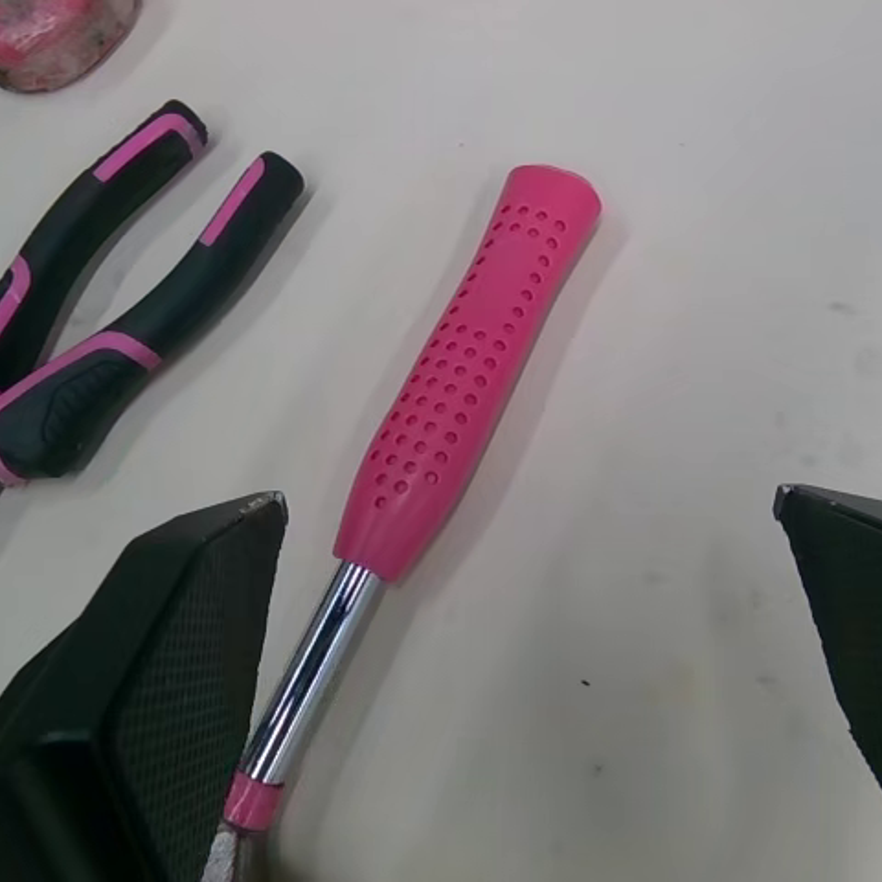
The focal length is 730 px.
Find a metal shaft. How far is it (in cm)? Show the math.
Location: (335, 629)
Opposite edges: (258, 782), (364, 567)
Apparent span = √((364 − 258)² + (782 − 567)²) = 240 px
Actual span ≈ 4.4 cm
Distance from the camera = focal length × actual span ÷ apparent span = 730 × 4.4 ÷ 240 = 13.4 cm
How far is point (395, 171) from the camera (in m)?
0.191
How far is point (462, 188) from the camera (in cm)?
18.5
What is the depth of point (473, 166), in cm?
18.7
